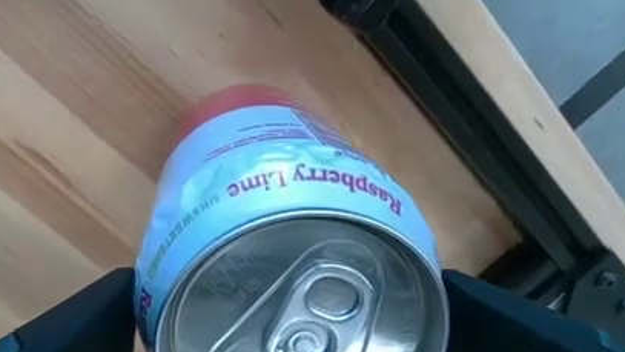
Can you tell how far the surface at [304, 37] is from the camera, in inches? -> Somewhere near 7.4 in.
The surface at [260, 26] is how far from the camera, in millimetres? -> 184 mm.
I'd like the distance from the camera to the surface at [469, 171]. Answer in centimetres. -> Estimated at 22.0 cm.
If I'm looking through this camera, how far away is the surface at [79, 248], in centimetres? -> 19.4 cm or so.
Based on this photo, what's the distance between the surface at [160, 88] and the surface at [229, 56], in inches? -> 1.1 in
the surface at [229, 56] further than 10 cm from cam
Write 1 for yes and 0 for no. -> 1
